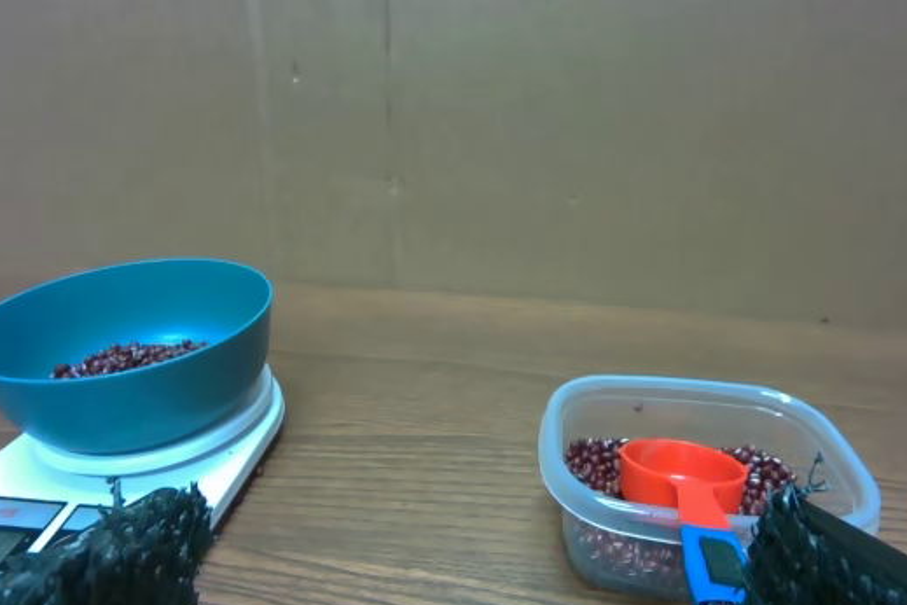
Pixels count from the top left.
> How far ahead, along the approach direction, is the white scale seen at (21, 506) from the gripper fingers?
roughly 0.163 meters
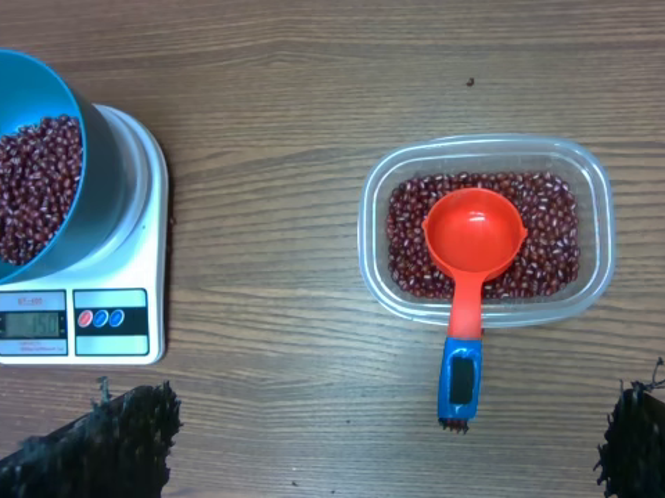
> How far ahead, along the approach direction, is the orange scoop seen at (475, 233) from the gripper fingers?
roughly 0.215 meters
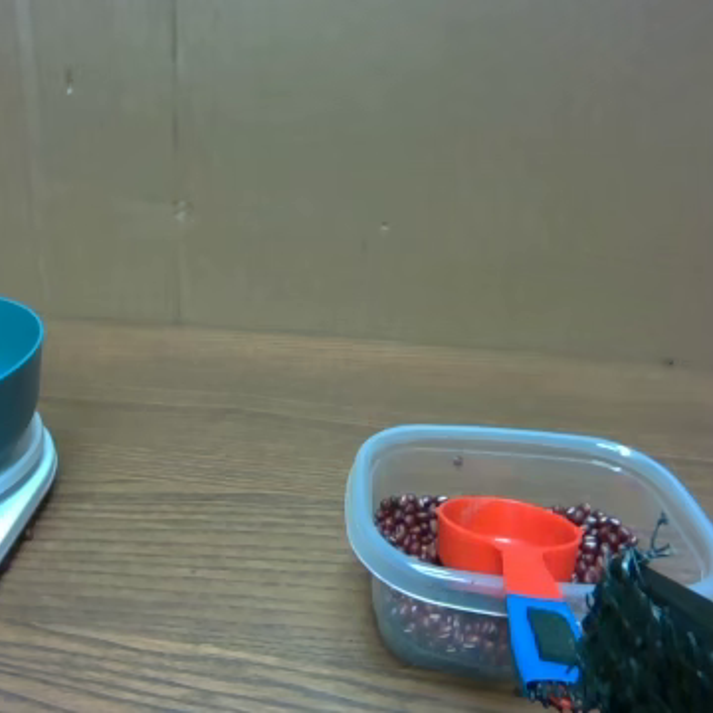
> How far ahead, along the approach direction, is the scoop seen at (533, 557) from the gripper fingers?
roughly 0.131 meters
